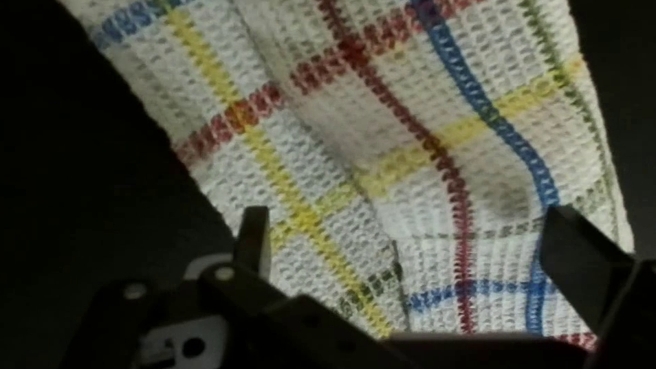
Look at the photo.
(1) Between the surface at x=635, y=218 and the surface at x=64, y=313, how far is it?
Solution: 23.7 cm
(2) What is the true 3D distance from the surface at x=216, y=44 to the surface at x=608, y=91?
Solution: 15.7 cm
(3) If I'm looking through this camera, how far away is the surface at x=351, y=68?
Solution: 16.9 cm
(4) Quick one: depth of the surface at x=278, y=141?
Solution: 17.6 cm
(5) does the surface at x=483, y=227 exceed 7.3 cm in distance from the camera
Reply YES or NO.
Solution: YES
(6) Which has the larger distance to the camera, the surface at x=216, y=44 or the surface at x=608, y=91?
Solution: the surface at x=608, y=91
